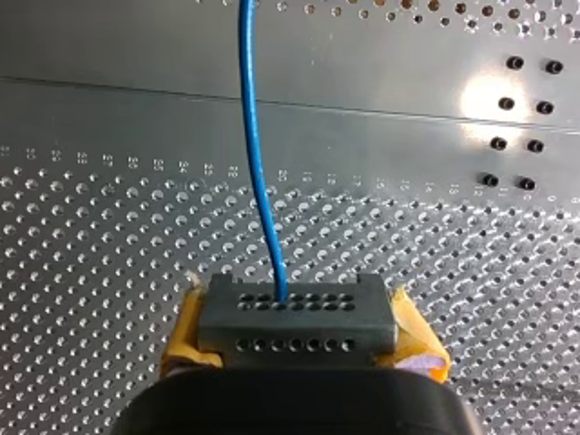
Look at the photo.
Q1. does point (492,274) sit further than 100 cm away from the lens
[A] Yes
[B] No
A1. [B] No

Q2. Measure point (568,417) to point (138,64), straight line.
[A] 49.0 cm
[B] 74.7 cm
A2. [A] 49.0 cm

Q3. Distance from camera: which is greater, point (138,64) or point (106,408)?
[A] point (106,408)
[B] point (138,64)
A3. [A] point (106,408)

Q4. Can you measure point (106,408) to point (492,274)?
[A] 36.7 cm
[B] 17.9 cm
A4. [A] 36.7 cm

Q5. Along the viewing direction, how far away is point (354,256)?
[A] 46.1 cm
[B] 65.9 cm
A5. [A] 46.1 cm

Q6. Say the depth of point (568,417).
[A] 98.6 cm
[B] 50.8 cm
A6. [B] 50.8 cm

